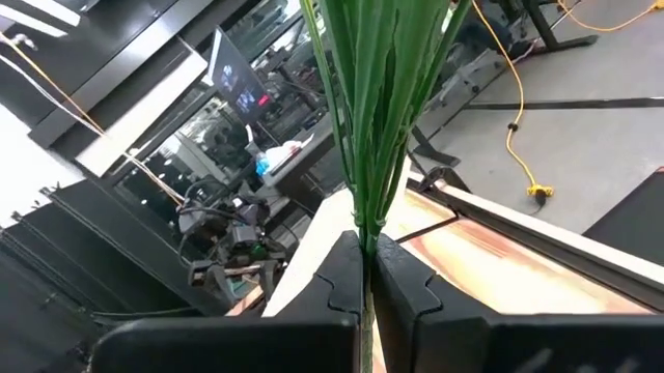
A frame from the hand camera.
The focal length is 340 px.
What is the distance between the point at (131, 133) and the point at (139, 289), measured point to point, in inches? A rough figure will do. 68 in.
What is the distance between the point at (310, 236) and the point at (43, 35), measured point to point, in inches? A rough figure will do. 162 in.
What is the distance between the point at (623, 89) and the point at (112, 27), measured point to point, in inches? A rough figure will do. 166 in.
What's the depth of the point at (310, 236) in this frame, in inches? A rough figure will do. 22 in.
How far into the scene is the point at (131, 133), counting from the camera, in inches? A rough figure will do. 141 in.
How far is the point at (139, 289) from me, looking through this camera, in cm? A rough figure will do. 277 cm.
